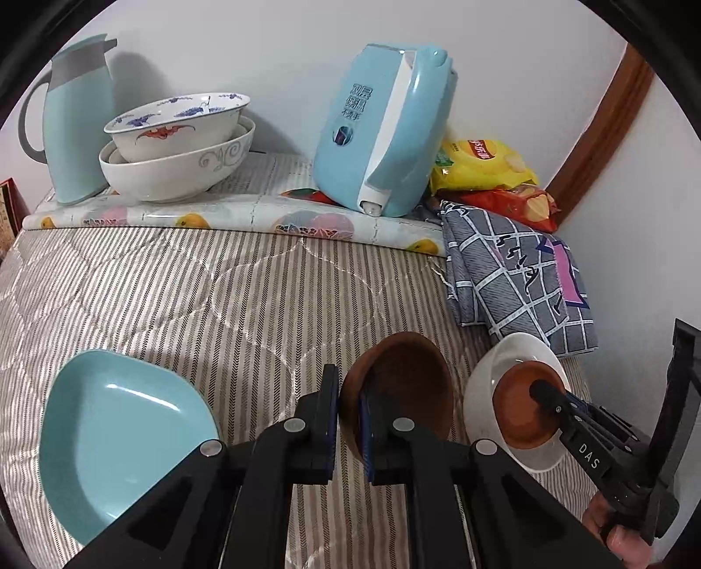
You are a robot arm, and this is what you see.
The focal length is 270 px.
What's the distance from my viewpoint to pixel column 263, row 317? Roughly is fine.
It's about 21cm away.
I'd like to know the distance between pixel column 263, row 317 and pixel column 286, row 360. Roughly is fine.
My estimate is 4cm.
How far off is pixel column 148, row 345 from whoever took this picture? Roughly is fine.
Roughly 17cm from the viewpoint.
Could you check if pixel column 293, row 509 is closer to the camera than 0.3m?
yes
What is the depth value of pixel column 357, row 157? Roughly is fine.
About 25cm.
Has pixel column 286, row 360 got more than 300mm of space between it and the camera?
no
